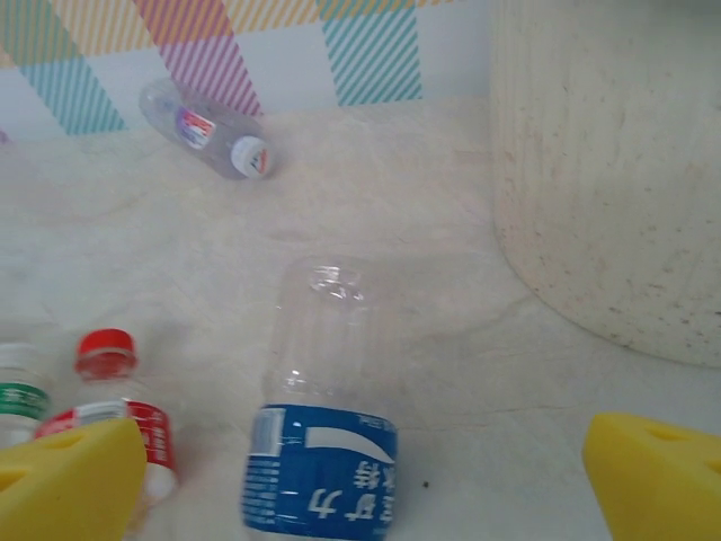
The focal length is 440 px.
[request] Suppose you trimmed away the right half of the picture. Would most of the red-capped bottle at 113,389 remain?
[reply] yes
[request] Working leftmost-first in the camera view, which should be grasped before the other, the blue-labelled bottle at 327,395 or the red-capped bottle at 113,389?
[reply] the red-capped bottle
